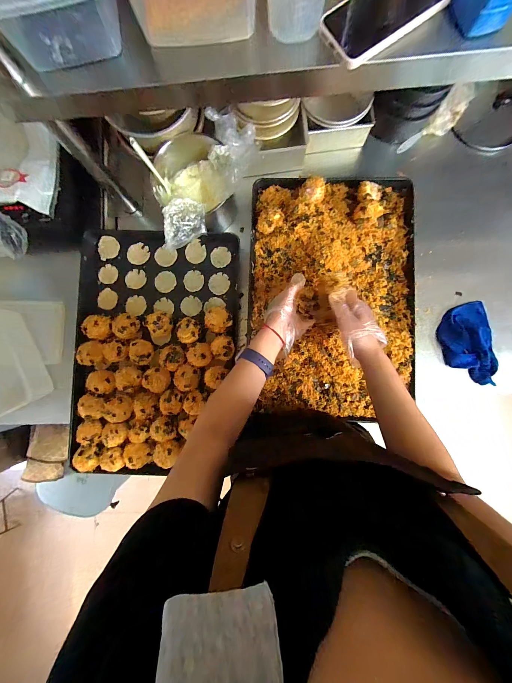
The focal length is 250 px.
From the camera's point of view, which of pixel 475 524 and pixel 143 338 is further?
pixel 143 338

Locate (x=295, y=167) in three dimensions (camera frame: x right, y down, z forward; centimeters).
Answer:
(9.8, -43.9, 63.9)

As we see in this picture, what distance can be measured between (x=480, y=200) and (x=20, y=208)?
1.258 meters

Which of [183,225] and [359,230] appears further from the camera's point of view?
[359,230]

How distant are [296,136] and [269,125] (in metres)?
0.073

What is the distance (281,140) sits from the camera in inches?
24.74

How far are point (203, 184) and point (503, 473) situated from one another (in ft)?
7.448

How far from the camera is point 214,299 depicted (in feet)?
2.110

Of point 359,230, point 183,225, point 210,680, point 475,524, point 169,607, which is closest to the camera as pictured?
point 210,680

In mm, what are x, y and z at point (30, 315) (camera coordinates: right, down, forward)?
(-572, -65, 642)

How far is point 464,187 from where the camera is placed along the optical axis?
769 mm

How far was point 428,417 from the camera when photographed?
1893mm

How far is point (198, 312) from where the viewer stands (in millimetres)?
651

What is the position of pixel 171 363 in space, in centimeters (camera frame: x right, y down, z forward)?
(-20.4, 5.3, 61.2)

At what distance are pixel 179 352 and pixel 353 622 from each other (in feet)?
1.786

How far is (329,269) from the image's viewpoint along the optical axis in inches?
23.75

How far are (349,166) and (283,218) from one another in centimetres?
28.7

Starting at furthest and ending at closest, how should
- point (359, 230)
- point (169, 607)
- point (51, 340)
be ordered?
point (51, 340), point (359, 230), point (169, 607)

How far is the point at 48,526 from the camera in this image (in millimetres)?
1512

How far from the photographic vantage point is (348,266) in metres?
0.623

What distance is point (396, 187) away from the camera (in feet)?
2.089

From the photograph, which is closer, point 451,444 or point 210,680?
point 210,680

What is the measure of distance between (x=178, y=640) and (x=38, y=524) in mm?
2063
